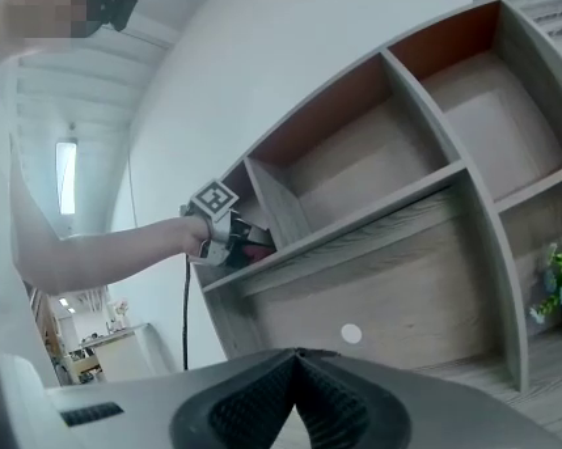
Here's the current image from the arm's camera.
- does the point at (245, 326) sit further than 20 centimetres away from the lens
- yes
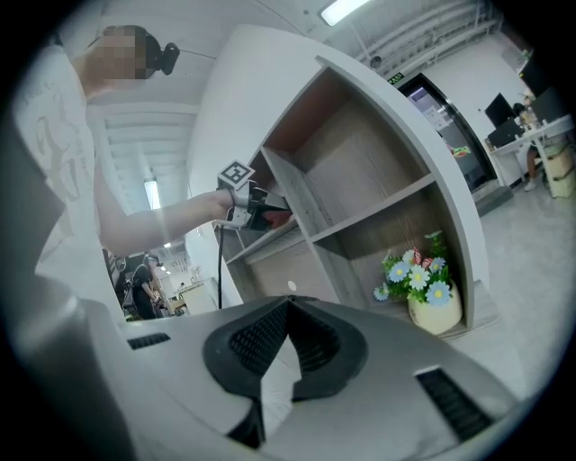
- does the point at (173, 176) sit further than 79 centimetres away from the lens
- yes
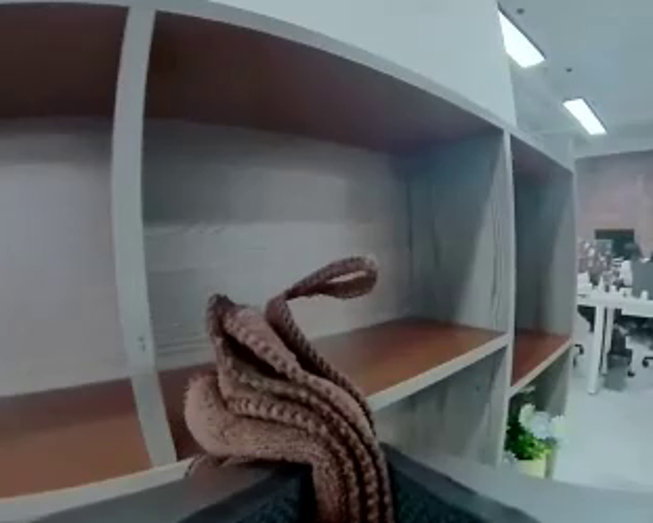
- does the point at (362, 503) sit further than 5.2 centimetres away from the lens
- yes
